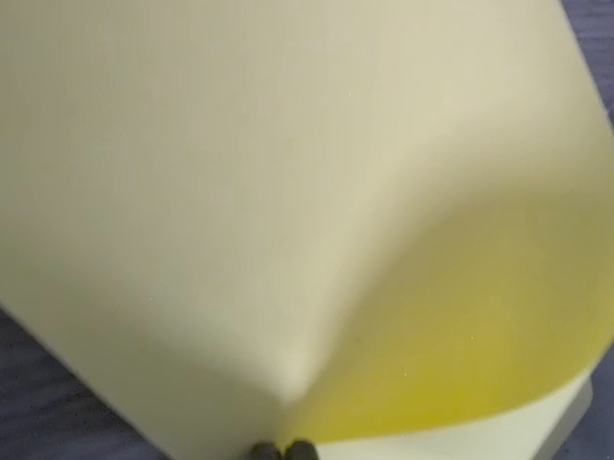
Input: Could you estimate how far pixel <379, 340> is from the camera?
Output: Roughly 10.3 centimetres.
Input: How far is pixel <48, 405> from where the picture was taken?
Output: Roughly 7.1 centimetres from the viewpoint.
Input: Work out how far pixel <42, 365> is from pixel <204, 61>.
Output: My estimate is 4.5 centimetres.
